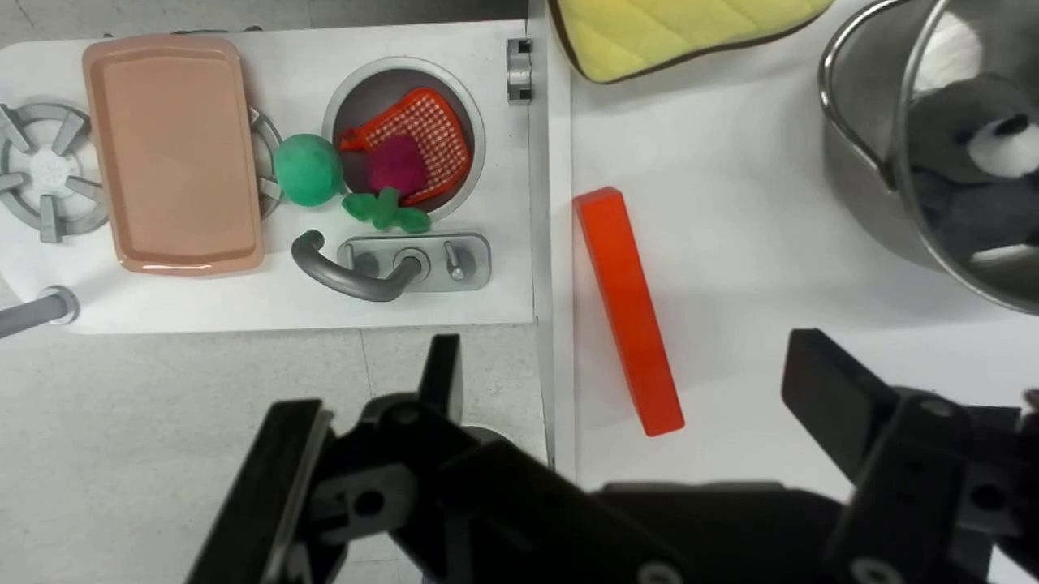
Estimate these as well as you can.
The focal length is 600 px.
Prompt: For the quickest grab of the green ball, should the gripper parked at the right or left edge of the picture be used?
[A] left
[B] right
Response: A

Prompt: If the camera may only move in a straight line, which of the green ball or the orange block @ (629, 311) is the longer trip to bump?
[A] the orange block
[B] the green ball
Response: B

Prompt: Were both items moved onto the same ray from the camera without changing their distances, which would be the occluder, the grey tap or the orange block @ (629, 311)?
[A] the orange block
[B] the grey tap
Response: A

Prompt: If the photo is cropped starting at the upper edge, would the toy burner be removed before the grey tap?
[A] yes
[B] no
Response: A

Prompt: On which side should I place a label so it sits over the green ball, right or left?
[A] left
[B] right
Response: A

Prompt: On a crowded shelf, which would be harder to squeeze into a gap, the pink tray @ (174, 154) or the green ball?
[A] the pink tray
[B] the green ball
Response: A

